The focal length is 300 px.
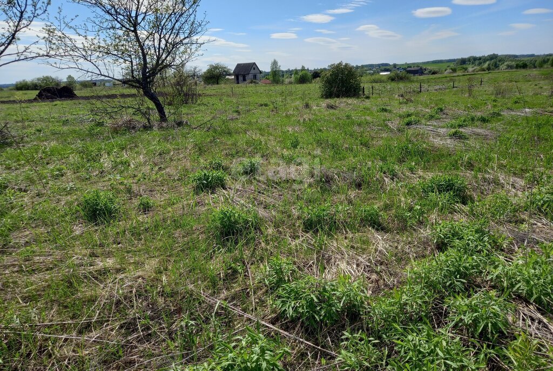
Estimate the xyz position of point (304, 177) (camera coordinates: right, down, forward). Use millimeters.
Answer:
(545, -161, 5824)

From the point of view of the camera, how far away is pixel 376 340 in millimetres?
2395

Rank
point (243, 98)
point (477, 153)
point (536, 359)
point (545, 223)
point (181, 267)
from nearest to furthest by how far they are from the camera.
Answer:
point (536, 359) → point (181, 267) → point (545, 223) → point (477, 153) → point (243, 98)

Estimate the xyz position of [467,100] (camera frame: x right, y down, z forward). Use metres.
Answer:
(9.96, -4.44, 15.80)

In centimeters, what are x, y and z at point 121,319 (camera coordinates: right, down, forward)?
(-149, 129, 292)

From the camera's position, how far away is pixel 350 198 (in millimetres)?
5062

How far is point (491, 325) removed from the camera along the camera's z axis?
2.37 meters

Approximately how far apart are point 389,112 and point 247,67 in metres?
67.9

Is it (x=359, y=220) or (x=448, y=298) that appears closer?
(x=448, y=298)

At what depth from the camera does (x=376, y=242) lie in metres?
3.90

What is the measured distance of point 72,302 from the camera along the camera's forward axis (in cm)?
309

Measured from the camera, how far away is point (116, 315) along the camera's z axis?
2955mm

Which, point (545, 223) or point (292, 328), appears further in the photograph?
point (545, 223)

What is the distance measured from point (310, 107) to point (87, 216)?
1167cm

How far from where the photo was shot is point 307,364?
2.48 metres

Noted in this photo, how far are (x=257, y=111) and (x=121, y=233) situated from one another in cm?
1045

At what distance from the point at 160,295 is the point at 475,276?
10.6ft

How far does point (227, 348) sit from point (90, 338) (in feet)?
4.35

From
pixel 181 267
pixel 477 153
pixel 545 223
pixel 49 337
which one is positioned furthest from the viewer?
pixel 477 153

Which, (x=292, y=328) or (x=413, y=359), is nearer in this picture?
(x=413, y=359)

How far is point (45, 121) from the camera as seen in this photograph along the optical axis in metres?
13.5

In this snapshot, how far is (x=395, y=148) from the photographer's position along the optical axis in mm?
7105

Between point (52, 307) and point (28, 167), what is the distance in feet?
17.4
